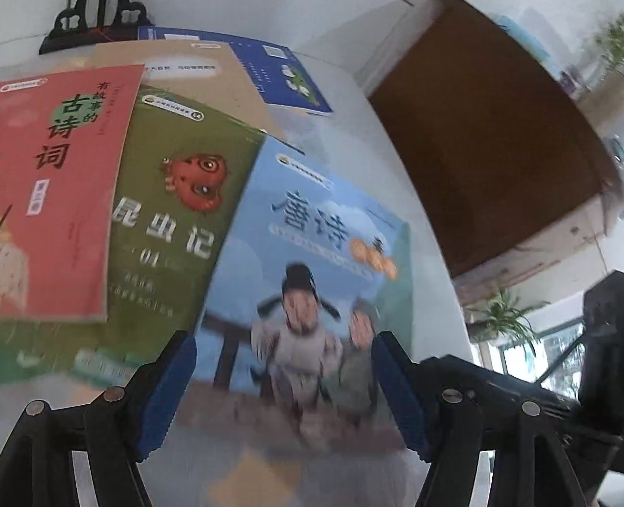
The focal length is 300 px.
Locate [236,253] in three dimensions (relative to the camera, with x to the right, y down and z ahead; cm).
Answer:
(-4.5, 0.0, 17.3)

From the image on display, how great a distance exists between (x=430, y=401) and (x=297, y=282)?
0.127 m

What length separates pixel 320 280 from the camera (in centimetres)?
19.9

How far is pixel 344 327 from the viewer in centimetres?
19.7

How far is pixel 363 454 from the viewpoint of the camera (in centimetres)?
17.1

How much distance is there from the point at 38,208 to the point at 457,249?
1.437 ft

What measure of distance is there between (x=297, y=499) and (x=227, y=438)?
0.207 ft

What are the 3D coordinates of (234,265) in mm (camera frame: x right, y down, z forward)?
(-45, 7, 169)

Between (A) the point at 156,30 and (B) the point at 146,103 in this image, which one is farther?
(A) the point at 156,30

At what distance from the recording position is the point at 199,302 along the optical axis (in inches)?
6.15

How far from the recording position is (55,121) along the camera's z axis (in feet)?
0.462

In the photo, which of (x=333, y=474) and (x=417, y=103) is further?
(x=417, y=103)

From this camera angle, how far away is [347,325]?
199 mm

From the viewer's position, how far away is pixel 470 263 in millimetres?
354

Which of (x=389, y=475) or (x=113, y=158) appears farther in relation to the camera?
(x=389, y=475)

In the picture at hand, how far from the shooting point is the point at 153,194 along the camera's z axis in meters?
0.165

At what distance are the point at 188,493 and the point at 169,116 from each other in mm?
257

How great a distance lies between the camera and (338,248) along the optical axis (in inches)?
8.74

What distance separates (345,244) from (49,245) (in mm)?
202

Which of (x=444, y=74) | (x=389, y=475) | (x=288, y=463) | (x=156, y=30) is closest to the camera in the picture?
(x=288, y=463)

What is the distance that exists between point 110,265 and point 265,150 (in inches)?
5.60

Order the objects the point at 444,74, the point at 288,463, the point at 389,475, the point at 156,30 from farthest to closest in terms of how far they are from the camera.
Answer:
the point at 444,74 > the point at 156,30 > the point at 389,475 > the point at 288,463

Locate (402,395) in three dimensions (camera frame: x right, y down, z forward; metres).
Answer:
(0.029, 0.043, 0.081)
